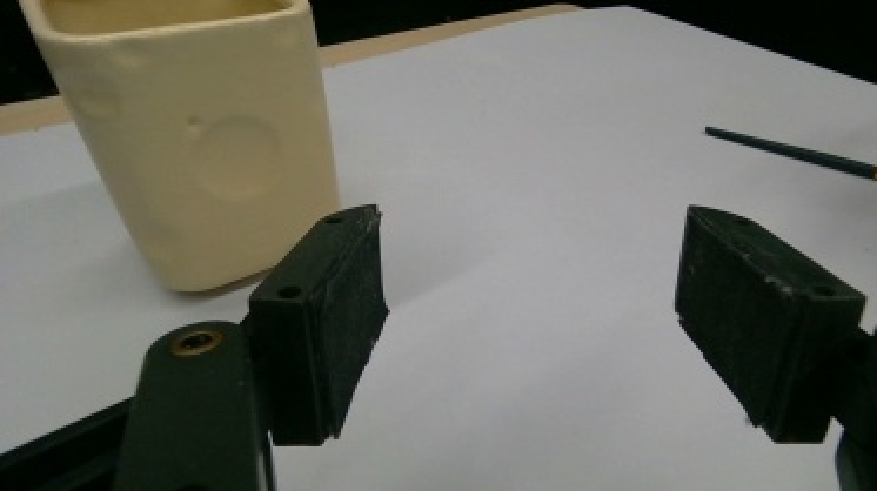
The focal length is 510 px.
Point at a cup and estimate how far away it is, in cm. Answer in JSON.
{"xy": [186, 125], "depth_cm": 16.7}
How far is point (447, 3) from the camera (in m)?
1.413
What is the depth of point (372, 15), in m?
1.246
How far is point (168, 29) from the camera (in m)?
0.152
